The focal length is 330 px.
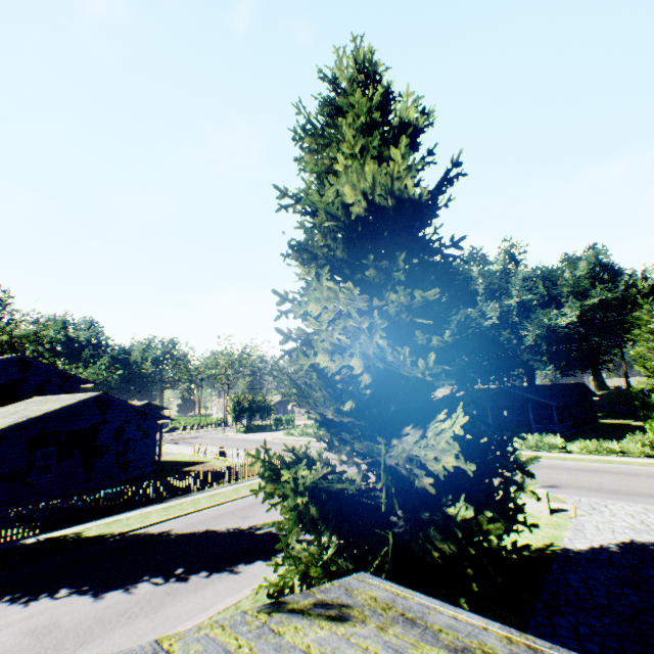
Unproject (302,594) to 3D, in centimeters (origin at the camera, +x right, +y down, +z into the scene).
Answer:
(-24, 271, 331)

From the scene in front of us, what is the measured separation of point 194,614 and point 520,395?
41318 millimetres

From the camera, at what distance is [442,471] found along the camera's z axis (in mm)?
6234

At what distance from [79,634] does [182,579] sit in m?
2.87

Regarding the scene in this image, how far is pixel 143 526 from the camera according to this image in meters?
15.5

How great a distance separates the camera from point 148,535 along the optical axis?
571 inches

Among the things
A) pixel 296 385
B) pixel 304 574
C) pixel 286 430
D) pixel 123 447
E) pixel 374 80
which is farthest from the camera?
pixel 286 430

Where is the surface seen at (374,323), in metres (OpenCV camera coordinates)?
(0.95, -0.07, 6.50)

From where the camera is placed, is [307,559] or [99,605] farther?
[99,605]

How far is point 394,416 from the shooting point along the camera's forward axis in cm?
803

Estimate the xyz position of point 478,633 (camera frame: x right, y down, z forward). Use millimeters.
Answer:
(1329, 2680, 2863)

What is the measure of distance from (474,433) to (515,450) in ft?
3.18

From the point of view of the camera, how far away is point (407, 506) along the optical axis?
22.8 feet

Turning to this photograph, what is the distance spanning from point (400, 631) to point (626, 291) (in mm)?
95375

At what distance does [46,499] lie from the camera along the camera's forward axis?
18.9 m

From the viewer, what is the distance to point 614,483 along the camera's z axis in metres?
18.5

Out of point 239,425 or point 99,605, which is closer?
point 99,605

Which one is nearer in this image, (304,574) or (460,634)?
(460,634)

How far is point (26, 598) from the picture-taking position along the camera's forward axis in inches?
398

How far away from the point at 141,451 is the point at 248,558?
16797 mm

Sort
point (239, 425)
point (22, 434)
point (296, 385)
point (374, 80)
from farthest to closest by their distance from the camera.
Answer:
point (239, 425) → point (22, 434) → point (374, 80) → point (296, 385)

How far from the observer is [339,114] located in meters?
10.2

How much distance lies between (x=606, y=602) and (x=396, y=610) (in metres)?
9.70
